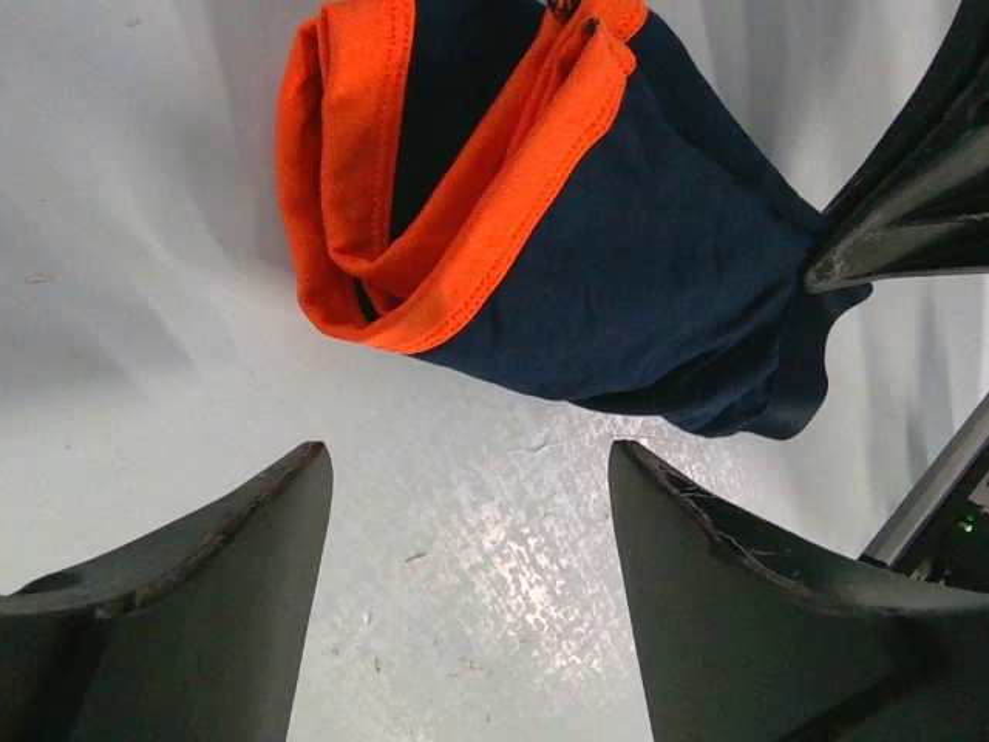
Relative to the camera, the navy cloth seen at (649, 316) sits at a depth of 20 centimetres.
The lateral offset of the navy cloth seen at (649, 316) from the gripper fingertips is 6 centimetres right.
